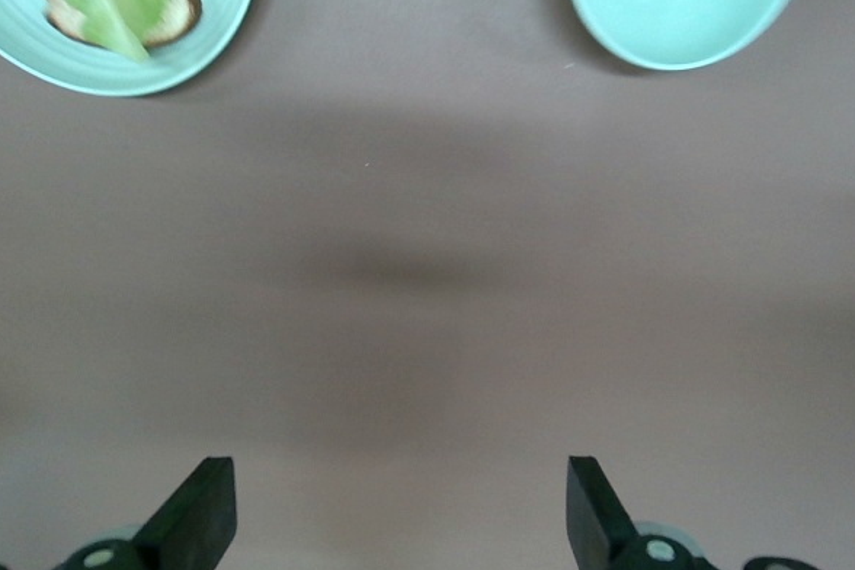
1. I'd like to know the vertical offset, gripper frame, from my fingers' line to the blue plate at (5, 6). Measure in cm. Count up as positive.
+19.9
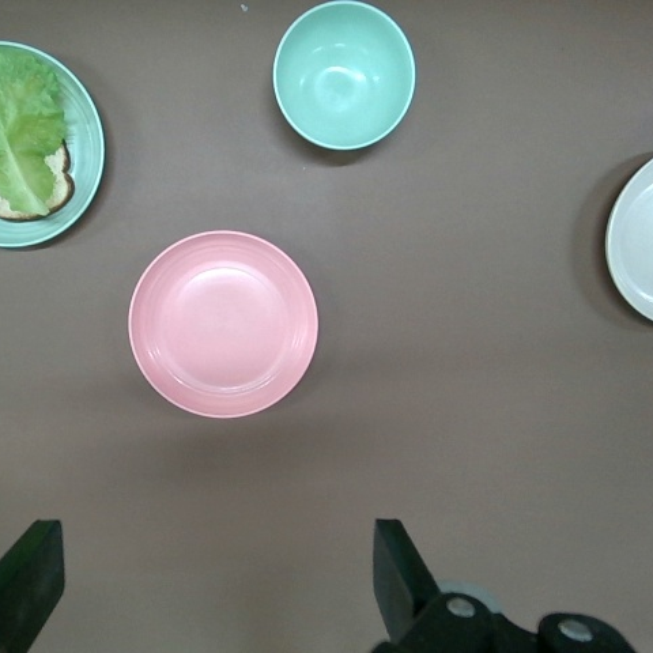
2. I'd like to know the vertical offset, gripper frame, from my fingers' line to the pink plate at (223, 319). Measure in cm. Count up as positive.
+4.0
